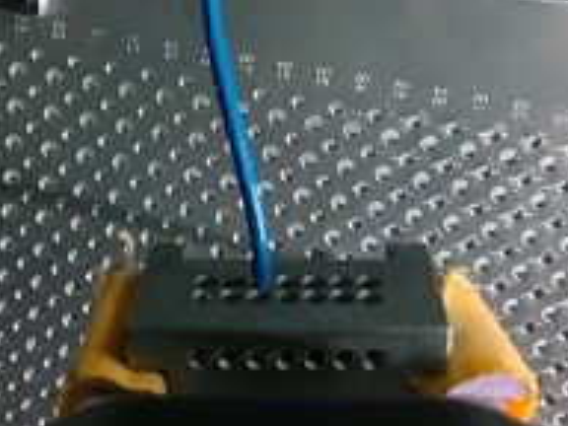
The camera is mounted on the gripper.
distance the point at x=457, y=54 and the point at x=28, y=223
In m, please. 0.250
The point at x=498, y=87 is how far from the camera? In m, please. 0.442
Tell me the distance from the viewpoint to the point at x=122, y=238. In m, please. 0.494
